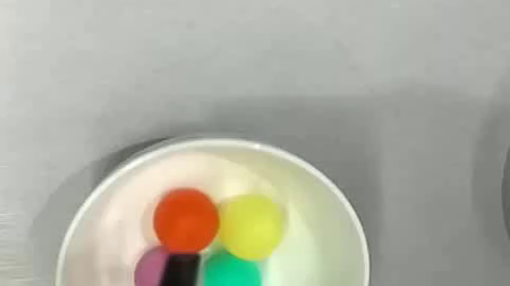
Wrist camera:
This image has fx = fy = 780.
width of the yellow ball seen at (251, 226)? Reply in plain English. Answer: Something like 40 mm.
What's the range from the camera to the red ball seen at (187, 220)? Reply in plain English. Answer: It's 455 mm away.
